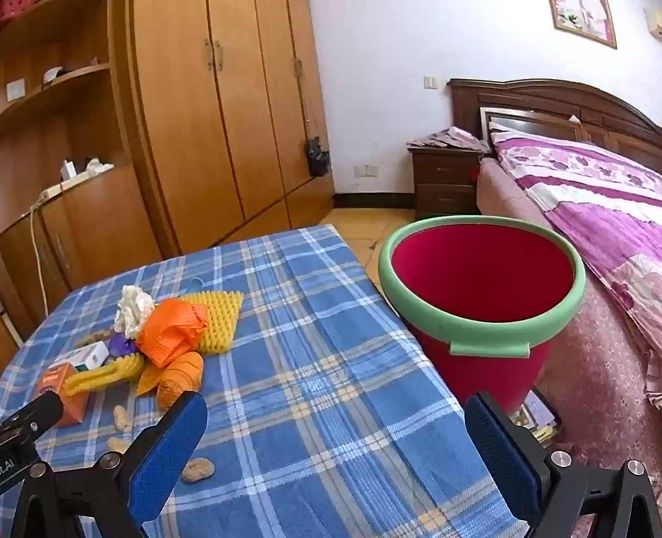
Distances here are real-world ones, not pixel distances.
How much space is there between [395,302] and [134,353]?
27.1 cm

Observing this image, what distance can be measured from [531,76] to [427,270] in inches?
81.91

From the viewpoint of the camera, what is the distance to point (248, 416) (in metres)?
0.207

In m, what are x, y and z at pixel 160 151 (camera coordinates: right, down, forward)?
(-0.544, -0.393, 0.829)

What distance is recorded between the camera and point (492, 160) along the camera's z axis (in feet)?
5.195

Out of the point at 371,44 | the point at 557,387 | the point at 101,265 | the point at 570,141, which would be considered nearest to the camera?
the point at 557,387

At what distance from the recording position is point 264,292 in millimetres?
367

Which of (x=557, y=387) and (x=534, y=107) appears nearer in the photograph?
(x=557, y=387)

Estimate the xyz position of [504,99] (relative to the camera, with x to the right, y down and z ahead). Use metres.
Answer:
(1.129, -1.172, 1.592)

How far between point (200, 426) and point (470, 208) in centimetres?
195.7

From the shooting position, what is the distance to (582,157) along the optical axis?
130.5 centimetres

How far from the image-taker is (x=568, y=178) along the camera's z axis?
1.060 m

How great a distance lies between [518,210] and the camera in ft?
2.898

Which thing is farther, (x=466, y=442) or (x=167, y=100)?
(x=167, y=100)

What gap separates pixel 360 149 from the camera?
216.0 cm

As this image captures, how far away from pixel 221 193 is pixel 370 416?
113.5cm

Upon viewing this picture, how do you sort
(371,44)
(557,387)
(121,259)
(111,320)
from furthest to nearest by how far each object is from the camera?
(371,44) > (121,259) > (557,387) > (111,320)

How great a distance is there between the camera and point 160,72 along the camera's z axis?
2.454 feet

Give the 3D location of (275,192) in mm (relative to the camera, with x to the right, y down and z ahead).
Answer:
(-284, -395, 1540)

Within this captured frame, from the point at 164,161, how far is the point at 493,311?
0.994m

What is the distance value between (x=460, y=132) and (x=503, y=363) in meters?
1.846

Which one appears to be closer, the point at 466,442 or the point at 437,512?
the point at 437,512

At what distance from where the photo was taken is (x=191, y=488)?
0.498 ft
